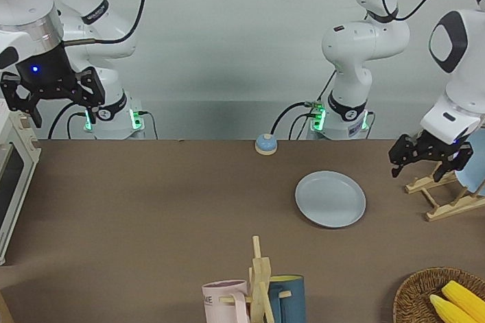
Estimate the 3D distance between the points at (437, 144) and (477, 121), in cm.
8.2
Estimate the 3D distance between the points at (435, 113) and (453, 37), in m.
0.124
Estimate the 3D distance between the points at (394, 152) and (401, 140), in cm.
3.4
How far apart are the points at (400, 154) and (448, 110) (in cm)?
13.5
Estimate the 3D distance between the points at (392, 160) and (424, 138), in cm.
7.4
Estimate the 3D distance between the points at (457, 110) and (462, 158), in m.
0.158
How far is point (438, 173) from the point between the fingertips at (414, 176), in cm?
4.8
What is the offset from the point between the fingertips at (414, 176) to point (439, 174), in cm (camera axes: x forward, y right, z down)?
-1.9, 4.5, -0.3
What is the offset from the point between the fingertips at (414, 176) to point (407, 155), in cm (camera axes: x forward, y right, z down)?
-4.1, -3.2, -4.0
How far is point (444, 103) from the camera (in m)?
0.735
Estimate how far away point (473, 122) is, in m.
0.719
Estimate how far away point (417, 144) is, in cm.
82.8
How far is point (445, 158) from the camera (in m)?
0.840
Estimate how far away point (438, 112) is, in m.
0.729
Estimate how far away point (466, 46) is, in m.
0.683
